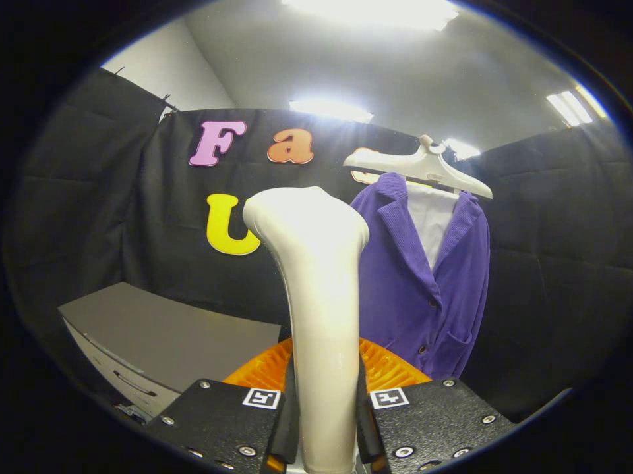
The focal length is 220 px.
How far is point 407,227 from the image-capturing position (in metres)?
0.363

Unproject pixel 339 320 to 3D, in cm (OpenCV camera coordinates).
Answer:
(1.1, 4.8, 10.1)

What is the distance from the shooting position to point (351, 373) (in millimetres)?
86

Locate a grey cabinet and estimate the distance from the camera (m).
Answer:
(161, 336), 0.311 m

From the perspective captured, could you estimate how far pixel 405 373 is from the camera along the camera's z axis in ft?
0.251

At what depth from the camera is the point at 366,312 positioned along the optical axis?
368mm

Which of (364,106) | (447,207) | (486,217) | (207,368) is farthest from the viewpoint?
(364,106)

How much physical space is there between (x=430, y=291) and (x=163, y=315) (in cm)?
59.0

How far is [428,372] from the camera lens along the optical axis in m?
0.333

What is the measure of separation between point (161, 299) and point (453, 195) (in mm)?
796

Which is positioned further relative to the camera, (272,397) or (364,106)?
(364,106)

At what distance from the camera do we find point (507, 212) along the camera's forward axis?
65.5 cm

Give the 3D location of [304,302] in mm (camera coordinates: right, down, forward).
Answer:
(-6, 38, 104)

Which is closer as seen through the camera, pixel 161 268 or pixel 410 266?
pixel 410 266

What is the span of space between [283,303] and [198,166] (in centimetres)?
85.9

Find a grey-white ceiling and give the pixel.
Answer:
[412, 72]

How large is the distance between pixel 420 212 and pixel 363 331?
0.291 m

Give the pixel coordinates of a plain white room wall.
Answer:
(175,76)

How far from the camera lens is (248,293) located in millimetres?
907

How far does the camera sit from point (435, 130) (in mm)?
2071

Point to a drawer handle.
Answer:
(130,384)
